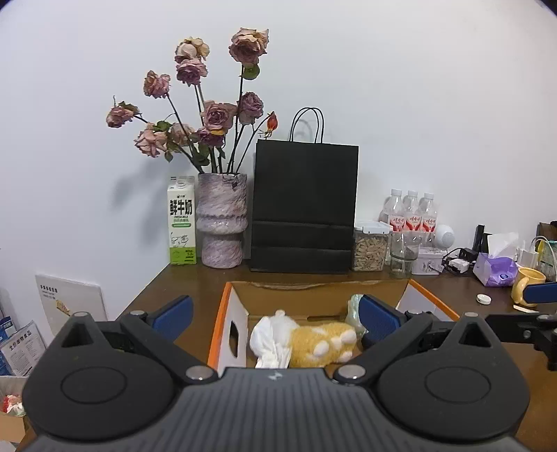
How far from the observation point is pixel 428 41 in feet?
1.98

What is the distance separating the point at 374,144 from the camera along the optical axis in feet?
2.29

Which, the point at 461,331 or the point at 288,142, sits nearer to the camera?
the point at 461,331

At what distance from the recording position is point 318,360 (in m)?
0.28

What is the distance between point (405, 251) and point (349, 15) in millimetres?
767

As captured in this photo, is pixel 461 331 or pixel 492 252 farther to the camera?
pixel 492 252

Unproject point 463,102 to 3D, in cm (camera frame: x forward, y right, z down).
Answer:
(65.2, 65.9, -46.1)

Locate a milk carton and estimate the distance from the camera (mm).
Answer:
[181, 225], 645 mm

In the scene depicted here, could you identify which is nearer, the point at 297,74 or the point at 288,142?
the point at 288,142

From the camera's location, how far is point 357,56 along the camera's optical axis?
63.1 centimetres

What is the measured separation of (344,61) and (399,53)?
20.4 cm

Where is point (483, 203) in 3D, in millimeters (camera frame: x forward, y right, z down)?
(737, 772, -108)

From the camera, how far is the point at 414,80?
64.3 centimetres

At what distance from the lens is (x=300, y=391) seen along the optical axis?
5.2 cm

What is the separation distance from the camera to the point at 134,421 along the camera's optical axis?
0.04 metres

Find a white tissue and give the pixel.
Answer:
(272, 342)

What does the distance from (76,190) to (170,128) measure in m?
0.48

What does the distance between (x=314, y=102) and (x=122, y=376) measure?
2.487 feet

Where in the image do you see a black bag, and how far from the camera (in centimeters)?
[303,208], 62.8 centimeters

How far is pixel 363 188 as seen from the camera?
0.73 m

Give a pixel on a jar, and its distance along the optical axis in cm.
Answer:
(371,246), 65.2 cm
